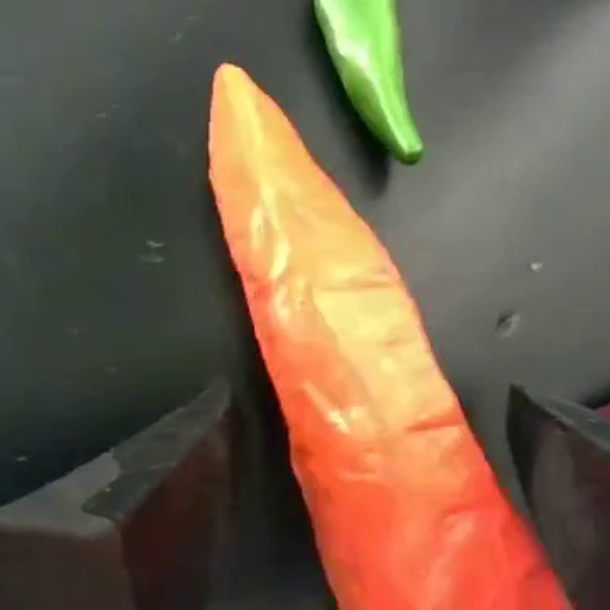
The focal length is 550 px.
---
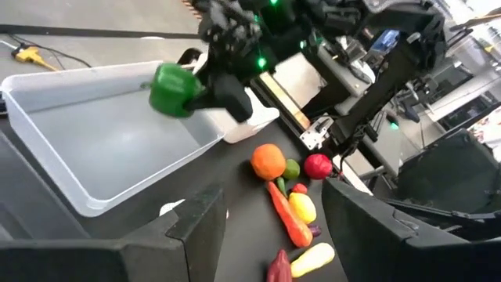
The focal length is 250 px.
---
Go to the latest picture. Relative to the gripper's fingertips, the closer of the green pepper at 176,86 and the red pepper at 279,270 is the green pepper.
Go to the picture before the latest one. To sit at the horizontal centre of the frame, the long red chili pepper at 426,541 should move left.
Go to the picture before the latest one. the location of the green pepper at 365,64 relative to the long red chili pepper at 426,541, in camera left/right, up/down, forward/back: 0.007 m left, 0.079 m up and 0.027 m forward
